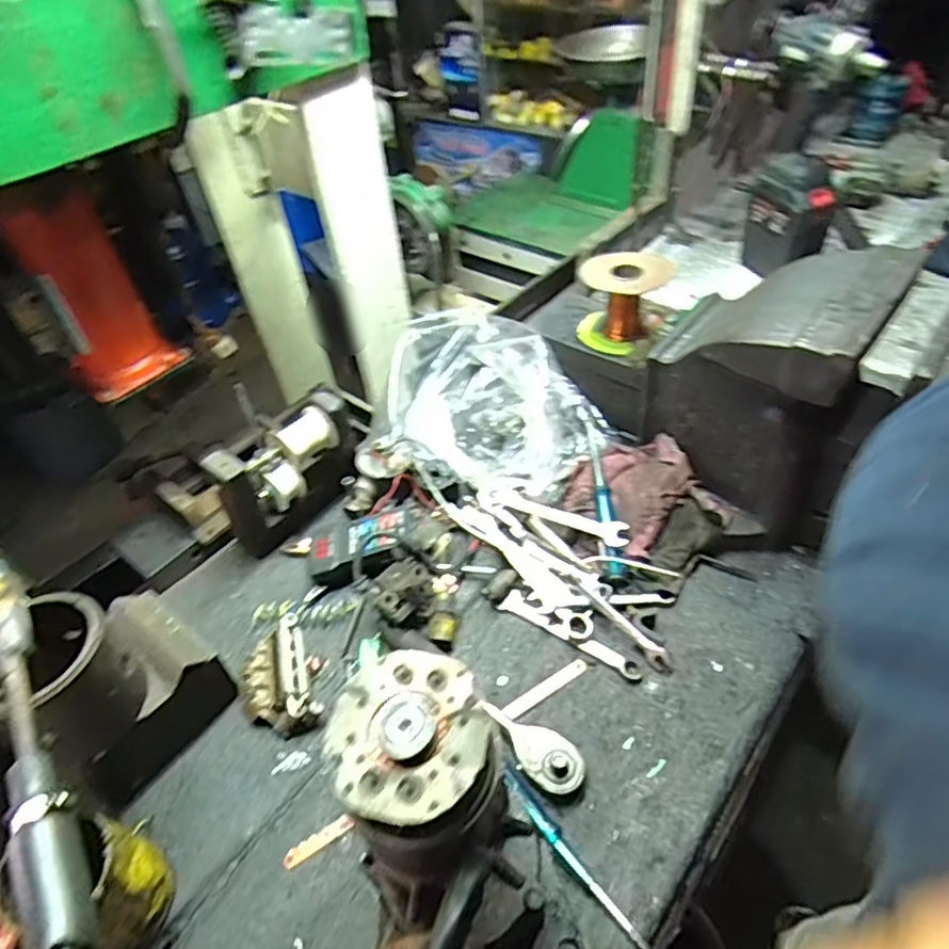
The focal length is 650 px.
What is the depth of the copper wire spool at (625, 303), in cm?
72.9
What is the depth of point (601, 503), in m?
0.70
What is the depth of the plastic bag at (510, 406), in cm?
79.5
